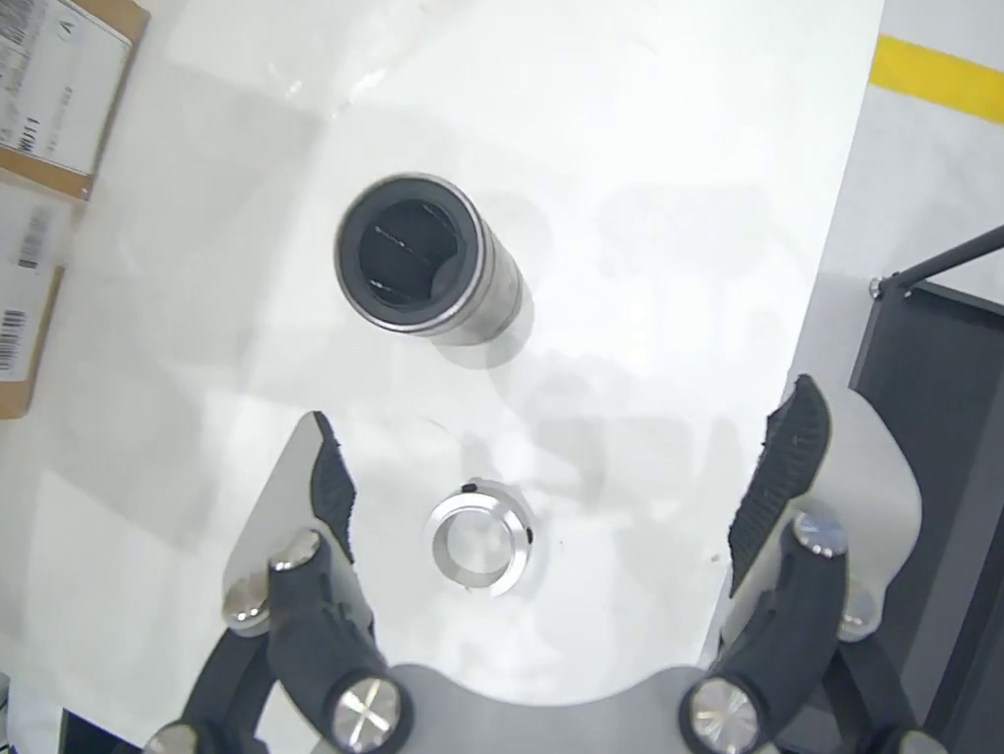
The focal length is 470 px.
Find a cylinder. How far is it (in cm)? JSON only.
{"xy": [419, 263], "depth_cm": 17.9}
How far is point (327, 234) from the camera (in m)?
0.221
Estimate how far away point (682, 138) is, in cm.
20.1
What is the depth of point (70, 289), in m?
0.240
